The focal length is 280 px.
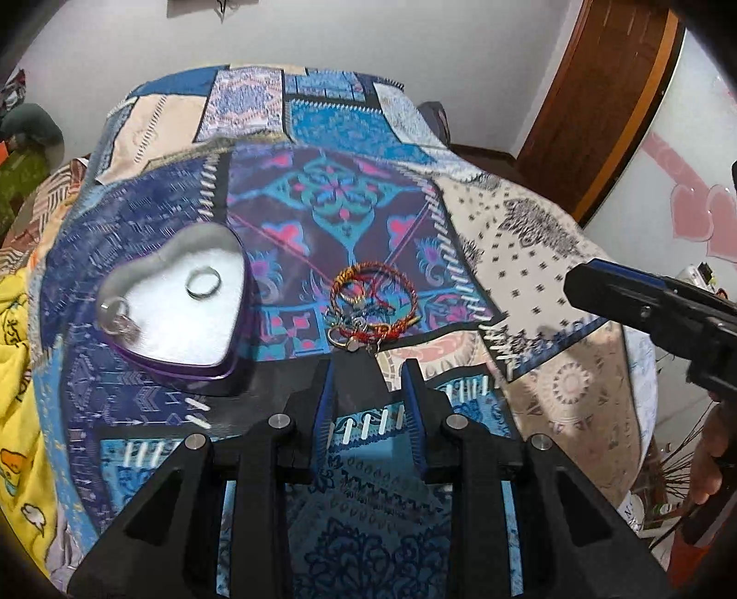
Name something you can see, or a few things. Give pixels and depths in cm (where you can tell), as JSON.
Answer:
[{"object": "heart-shaped purple box", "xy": [170, 318], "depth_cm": 12.4}, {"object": "silver ring", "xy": [202, 282]}, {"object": "wooden door", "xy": [607, 92]}, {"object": "yellow blanket", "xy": [18, 369]}]

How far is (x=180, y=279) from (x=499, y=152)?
7.574ft

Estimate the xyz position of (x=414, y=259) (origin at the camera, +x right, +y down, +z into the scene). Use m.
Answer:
(0.036, -0.031, 0.226)

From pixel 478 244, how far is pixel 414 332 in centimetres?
12.4

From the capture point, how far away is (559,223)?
27.7 cm

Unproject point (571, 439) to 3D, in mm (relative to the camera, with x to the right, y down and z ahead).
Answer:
(139, 99, 140)

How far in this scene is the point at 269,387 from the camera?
0.459 feet

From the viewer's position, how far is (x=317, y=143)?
1.369ft

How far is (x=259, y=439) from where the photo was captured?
6.9cm

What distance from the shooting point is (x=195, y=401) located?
121mm

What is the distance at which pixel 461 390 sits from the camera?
0.532ft

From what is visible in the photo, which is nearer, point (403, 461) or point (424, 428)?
point (424, 428)

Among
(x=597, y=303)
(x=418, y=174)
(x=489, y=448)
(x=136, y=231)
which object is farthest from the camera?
(x=418, y=174)

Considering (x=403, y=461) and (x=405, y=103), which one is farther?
(x=405, y=103)

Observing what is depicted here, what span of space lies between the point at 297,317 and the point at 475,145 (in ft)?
6.822

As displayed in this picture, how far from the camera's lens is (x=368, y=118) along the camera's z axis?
53.0cm

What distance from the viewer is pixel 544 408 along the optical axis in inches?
6.15

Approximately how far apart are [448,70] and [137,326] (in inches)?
69.79
